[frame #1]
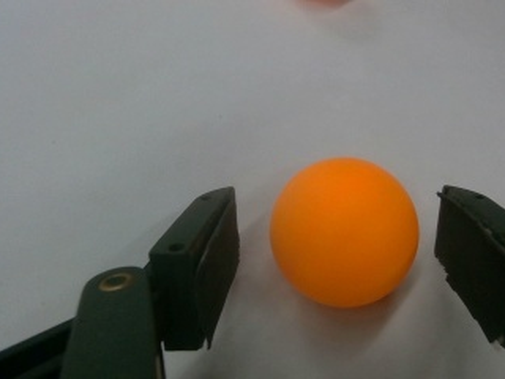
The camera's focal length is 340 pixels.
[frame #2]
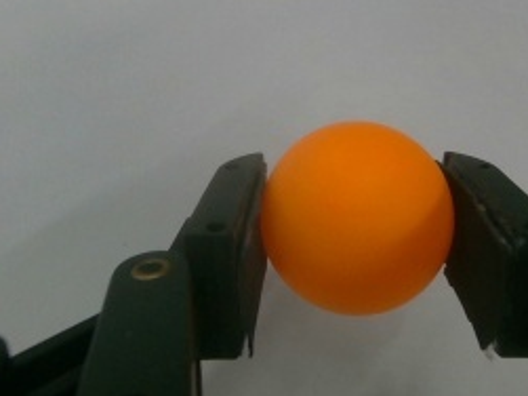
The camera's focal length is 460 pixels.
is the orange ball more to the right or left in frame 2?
Right
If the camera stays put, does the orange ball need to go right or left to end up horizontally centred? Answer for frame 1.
Left
